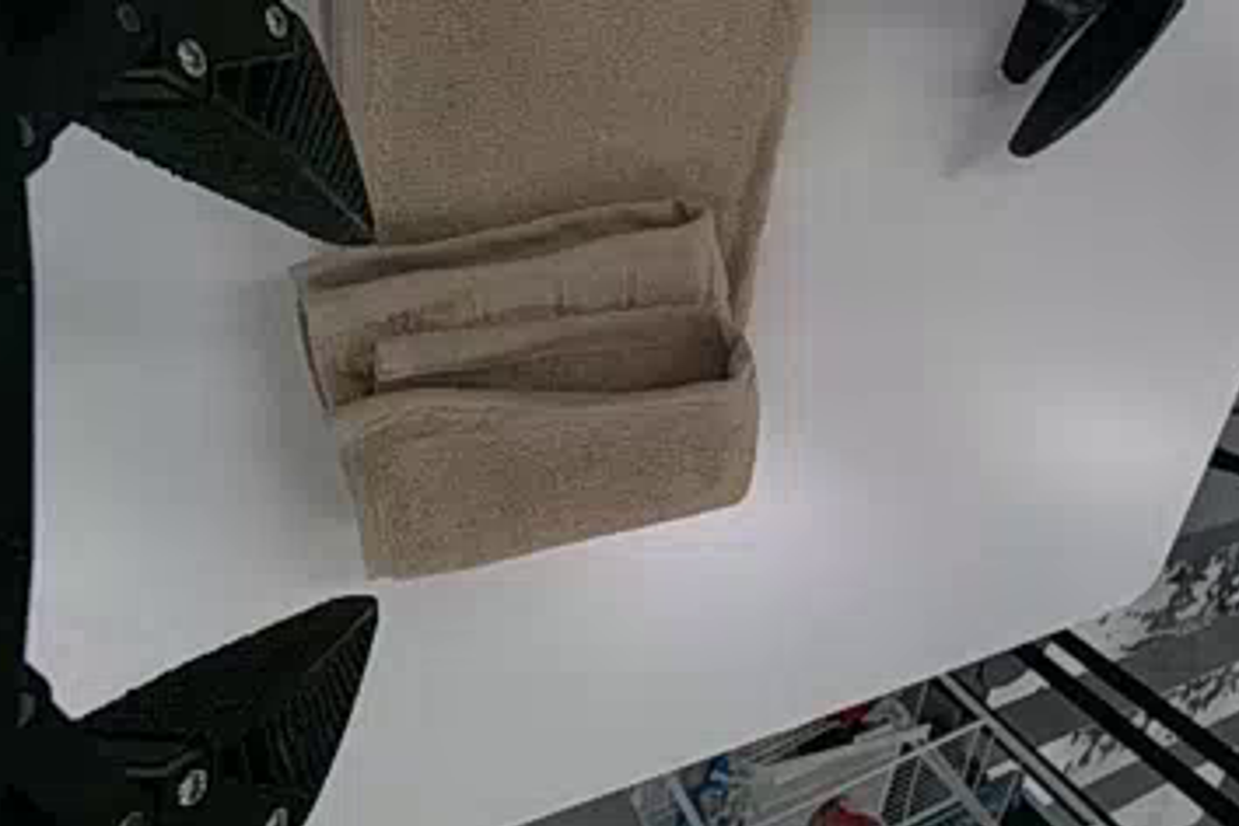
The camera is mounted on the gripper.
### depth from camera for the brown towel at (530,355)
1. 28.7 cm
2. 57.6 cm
1.

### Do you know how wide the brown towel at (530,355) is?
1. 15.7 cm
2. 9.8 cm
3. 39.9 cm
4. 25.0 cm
1.

